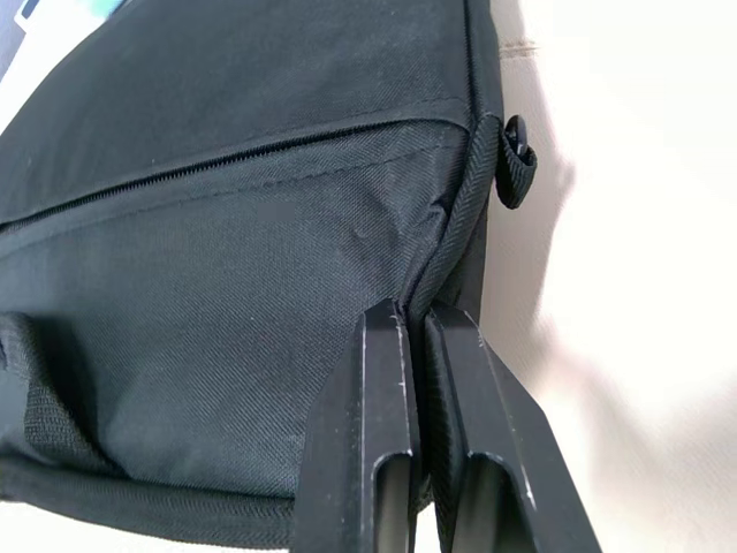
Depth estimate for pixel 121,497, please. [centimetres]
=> Maybe 13.6 cm.
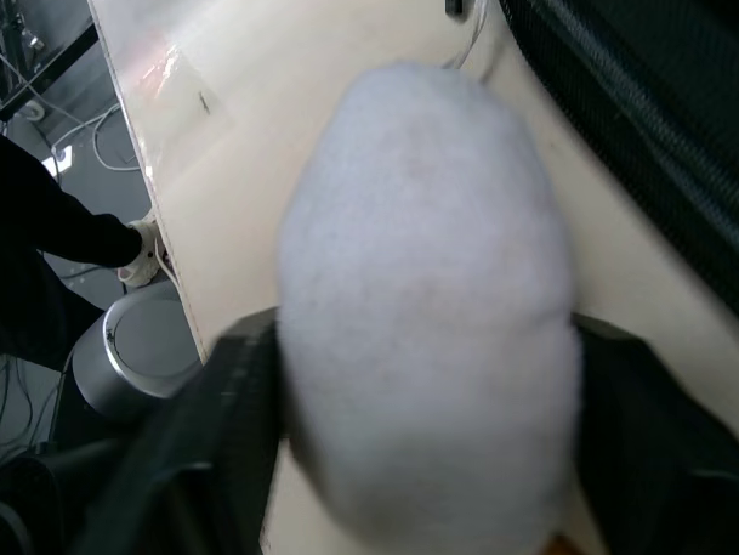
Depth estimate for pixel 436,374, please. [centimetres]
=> Maybe 6.7 cm.
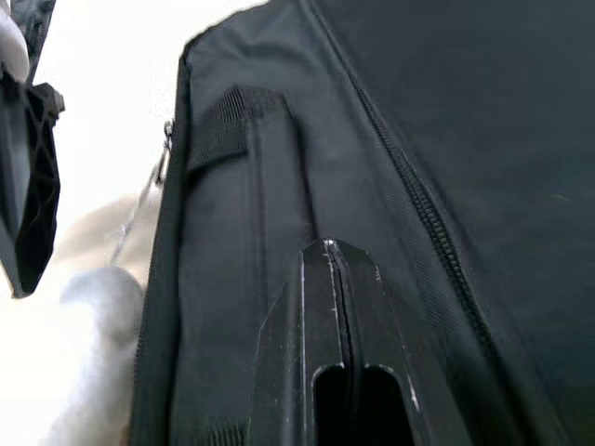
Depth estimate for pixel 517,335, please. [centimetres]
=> Maybe 7.9 cm.
